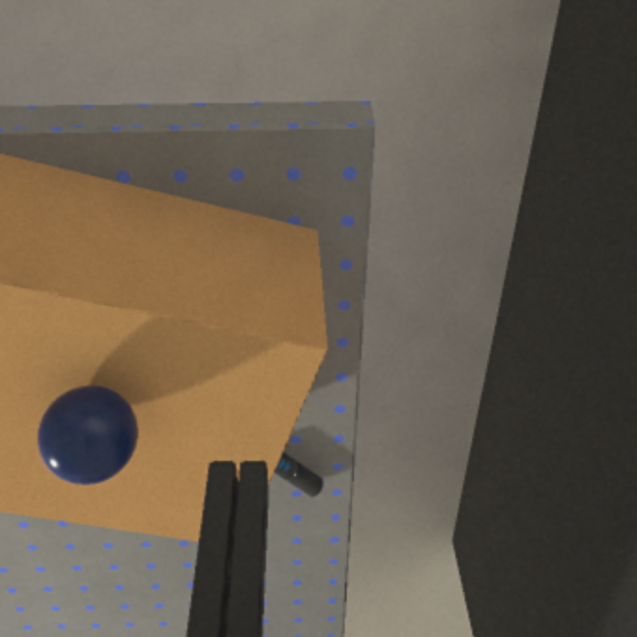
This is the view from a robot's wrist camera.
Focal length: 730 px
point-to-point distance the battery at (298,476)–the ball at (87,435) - 22 cm
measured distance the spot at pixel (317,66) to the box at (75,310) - 85 cm
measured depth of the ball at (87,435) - 28 cm
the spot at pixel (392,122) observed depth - 111 cm
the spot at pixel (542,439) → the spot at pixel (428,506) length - 64 cm
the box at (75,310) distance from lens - 28 cm
